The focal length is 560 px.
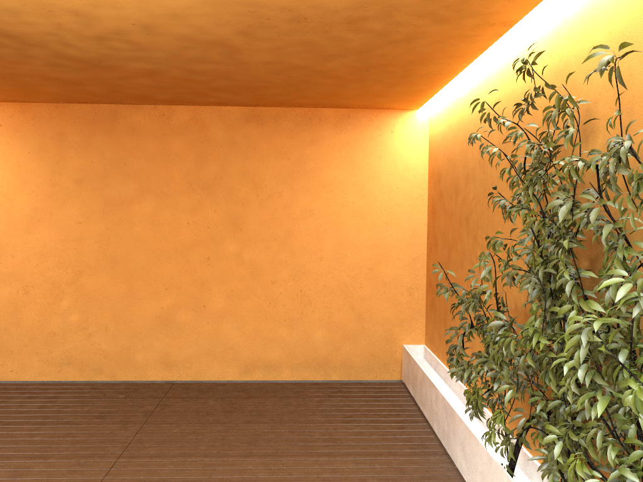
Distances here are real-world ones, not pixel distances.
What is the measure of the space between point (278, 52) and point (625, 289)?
2.98 meters

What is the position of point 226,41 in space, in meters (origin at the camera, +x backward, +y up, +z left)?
(-3.75, 1.34, 0.64)

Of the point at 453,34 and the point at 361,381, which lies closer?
the point at 453,34

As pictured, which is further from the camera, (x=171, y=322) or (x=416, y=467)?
(x=171, y=322)

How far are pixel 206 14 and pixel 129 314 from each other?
12.5 ft

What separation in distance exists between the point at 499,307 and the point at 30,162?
513 centimetres

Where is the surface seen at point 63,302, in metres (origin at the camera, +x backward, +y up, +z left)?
(-6.04, -0.67, 2.80)

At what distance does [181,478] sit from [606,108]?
346 centimetres

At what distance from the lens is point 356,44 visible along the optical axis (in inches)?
149

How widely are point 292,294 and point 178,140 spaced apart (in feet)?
6.82

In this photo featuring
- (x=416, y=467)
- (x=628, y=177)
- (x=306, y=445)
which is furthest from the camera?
(x=306, y=445)

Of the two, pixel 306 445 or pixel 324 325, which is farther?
pixel 324 325

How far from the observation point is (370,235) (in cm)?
614

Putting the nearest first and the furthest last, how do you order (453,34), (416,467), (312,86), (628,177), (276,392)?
(628,177) < (453,34) < (416,467) < (312,86) < (276,392)

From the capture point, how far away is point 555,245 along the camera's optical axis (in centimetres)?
236

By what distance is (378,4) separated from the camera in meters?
3.05

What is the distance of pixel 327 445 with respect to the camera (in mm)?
4426

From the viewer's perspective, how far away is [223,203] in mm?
6061

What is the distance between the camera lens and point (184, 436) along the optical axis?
4571mm

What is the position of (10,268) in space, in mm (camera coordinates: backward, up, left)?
(-6002, -301, 3347)

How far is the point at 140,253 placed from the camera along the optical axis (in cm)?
605

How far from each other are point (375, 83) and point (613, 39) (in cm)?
254

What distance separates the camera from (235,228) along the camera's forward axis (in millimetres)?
6079
